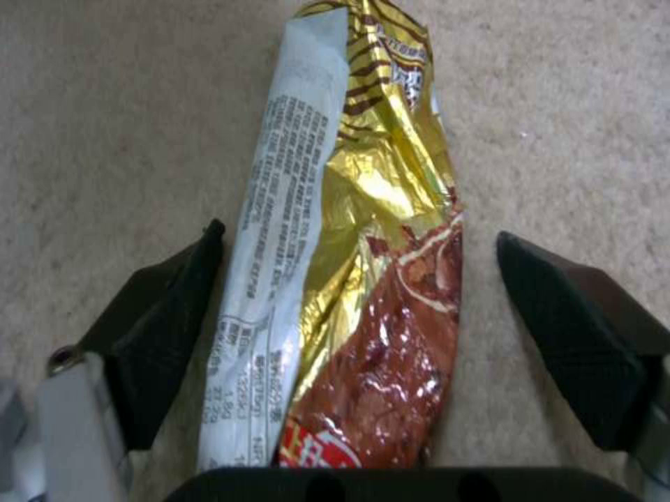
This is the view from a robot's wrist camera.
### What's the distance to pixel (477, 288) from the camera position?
11.6 cm.

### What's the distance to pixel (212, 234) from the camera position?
11.7 cm.

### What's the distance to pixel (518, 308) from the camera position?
10.8 cm.

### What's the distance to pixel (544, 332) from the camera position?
9.6 cm.

